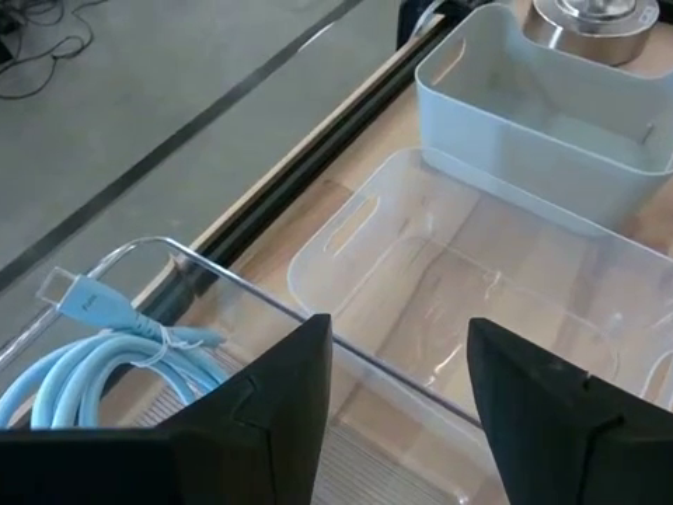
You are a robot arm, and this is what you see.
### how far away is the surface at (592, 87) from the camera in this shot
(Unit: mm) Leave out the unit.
384

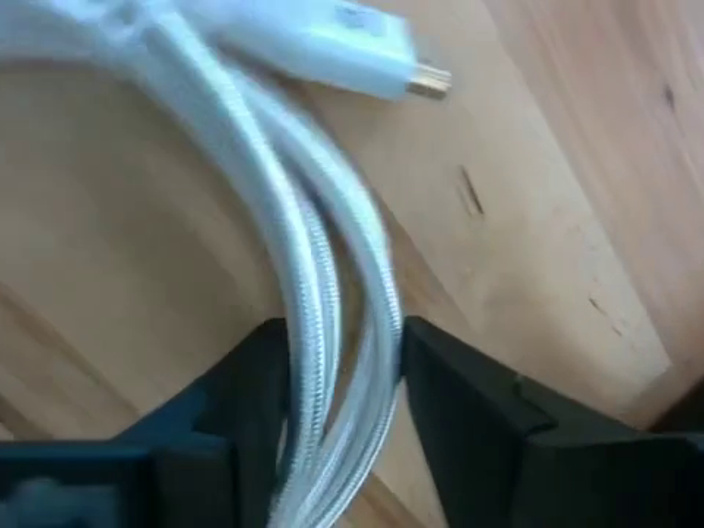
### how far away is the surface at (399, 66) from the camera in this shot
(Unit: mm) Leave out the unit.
86

